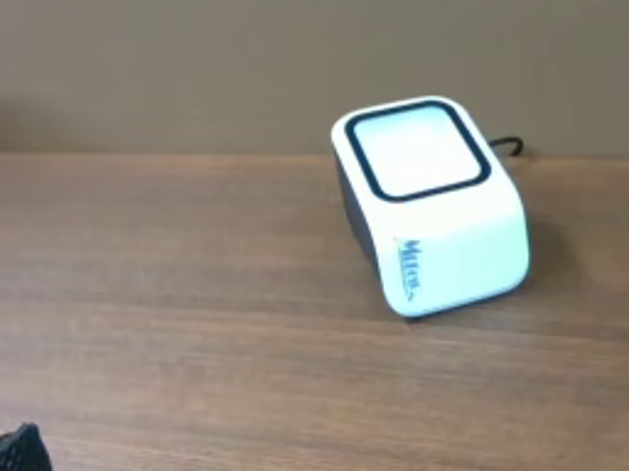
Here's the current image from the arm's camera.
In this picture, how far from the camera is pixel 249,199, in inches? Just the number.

24.9

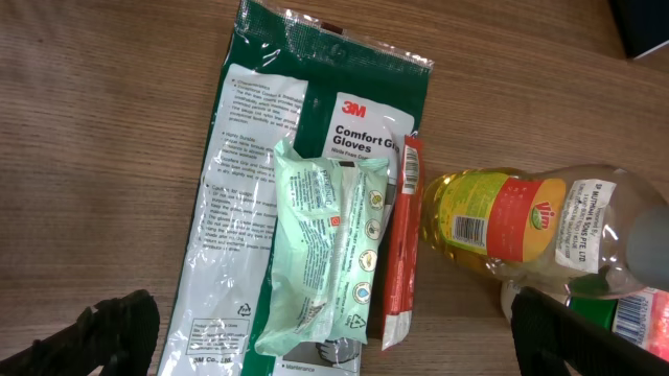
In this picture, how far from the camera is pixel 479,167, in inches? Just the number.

10.5

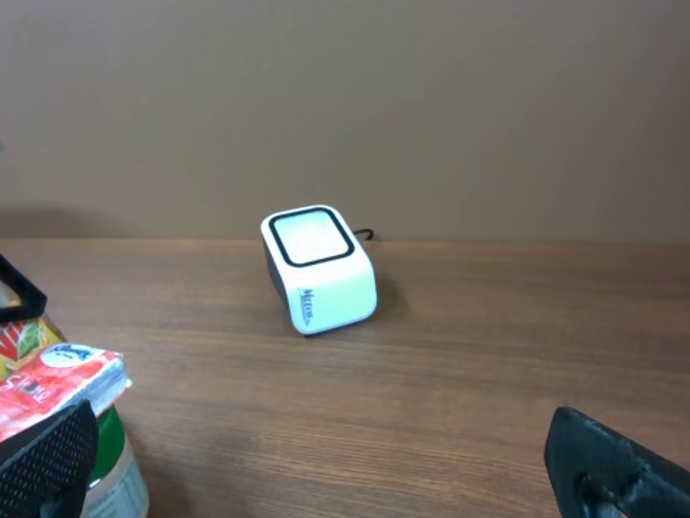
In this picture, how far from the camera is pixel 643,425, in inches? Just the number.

13.0

